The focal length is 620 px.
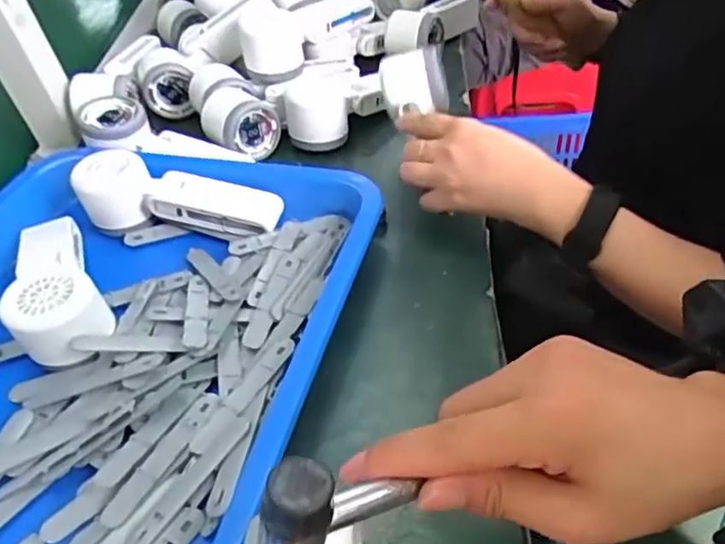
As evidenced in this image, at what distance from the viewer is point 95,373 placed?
1.433 ft

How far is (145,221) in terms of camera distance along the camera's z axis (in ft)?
1.87

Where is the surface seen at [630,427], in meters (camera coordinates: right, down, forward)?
(0.103, 0.059, 0.221)

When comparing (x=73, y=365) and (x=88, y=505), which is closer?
(x=88, y=505)

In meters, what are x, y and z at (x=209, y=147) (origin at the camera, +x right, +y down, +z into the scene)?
(-0.143, -0.117, 0.631)

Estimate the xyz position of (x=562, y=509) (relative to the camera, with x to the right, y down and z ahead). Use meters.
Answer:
(0.076, 0.090, 0.220)

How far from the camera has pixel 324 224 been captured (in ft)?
1.79

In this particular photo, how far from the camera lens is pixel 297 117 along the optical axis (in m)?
0.62

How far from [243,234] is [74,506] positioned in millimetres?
243

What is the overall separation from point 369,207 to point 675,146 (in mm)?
237

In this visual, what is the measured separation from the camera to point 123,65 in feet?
2.38

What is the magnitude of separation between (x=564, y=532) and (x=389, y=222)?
0.36 m

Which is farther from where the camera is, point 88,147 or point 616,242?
point 88,147

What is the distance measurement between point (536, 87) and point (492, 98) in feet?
0.32

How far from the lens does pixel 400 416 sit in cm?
40.4

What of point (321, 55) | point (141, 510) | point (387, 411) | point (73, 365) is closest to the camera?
point (141, 510)

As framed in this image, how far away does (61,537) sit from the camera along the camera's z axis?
37.3 centimetres

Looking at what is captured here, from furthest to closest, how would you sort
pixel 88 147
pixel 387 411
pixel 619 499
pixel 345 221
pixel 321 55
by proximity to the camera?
pixel 321 55, pixel 88 147, pixel 345 221, pixel 387 411, pixel 619 499

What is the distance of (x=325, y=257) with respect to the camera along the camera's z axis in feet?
1.64

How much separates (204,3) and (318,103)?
0.656 ft

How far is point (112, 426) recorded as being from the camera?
403 millimetres

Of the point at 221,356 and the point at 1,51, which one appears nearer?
the point at 221,356

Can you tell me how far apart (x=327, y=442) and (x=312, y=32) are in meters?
0.46
